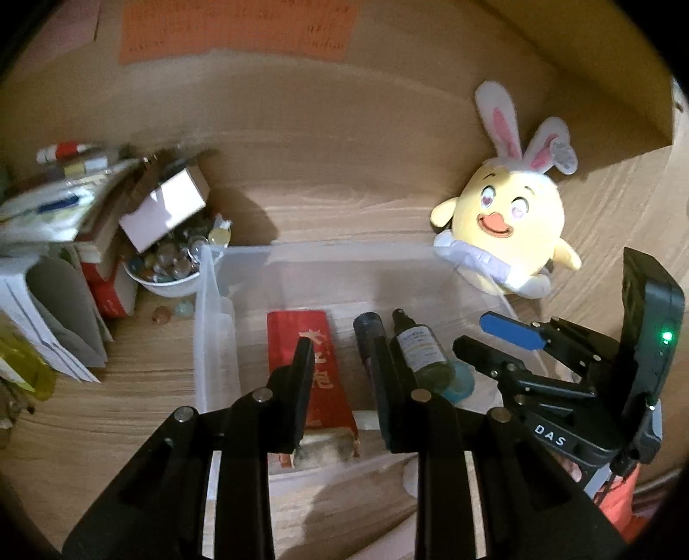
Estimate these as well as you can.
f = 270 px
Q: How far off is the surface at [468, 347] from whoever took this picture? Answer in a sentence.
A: Seen from the camera, the surface at [468, 347] lies at a depth of 16.3 centimeters.
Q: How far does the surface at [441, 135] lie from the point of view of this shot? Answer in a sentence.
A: The camera is separated from the surface at [441, 135] by 27.6 centimeters.
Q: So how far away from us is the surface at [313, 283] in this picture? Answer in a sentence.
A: The distance between the lens and the surface at [313, 283] is 23.2 centimeters.
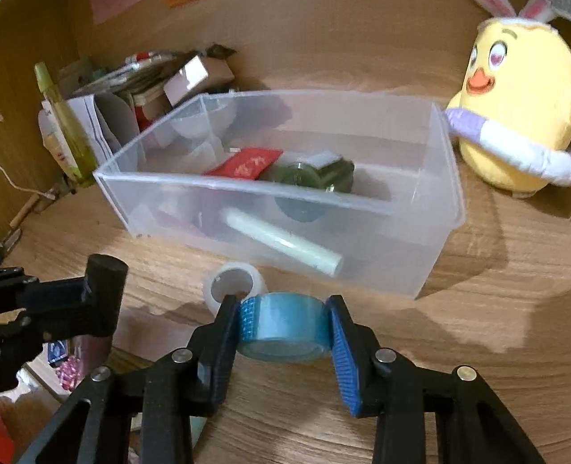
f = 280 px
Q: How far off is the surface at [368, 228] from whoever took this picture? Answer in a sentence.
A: Seen from the camera, the surface at [368, 228] lies at a depth of 12.9 centimeters.
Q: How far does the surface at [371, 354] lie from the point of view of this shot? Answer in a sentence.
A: The camera is separated from the surface at [371, 354] by 7.8 centimeters.
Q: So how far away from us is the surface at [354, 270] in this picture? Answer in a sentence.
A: The distance between the lens and the surface at [354, 270] is 16.1 centimeters.
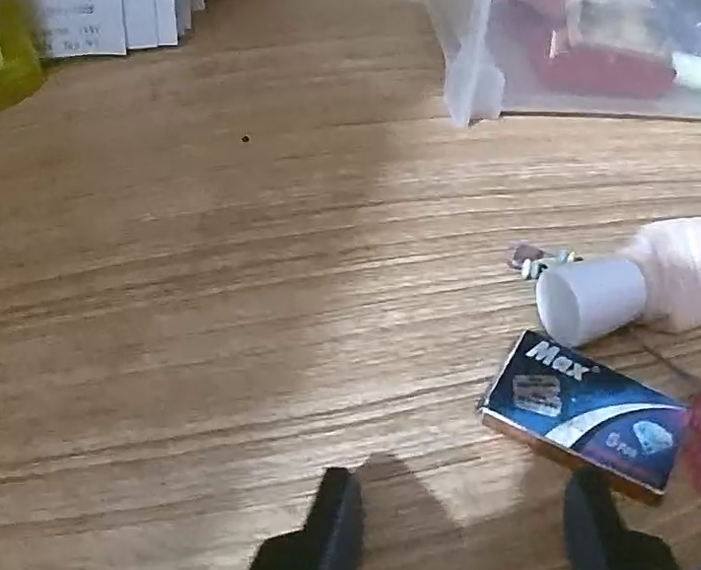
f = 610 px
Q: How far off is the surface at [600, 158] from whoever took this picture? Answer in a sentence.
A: Seen from the camera, the surface at [600, 158] lies at a depth of 20.7 centimeters.
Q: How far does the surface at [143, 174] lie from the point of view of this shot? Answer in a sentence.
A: The camera is separated from the surface at [143, 174] by 20.6 centimeters.
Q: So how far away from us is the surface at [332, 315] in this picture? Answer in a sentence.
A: The distance between the lens and the surface at [332, 315] is 16.3 centimeters.
